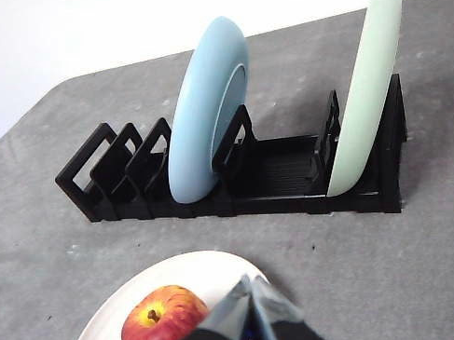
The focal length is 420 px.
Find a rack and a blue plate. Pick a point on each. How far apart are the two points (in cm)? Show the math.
Rack: pixel (254, 176), depth: about 50.6 cm
Blue plate: pixel (206, 106), depth: about 36.8 cm
Offset in the image plane: about 6.7 cm
Depth offset = 50.6 - 36.8 = 13.8 cm
Straight-line distance = sqrt(offset in the image plane^2 + depth offset^2) = sqrt(6.7^2 + 13.8^2) = 15.3 cm
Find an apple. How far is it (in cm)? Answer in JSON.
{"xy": [161, 323], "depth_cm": 31.4}
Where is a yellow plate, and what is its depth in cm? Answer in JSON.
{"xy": [111, 319], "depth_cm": 40.7}
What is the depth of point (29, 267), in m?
0.543
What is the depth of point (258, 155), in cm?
52.6
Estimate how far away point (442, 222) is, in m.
0.373
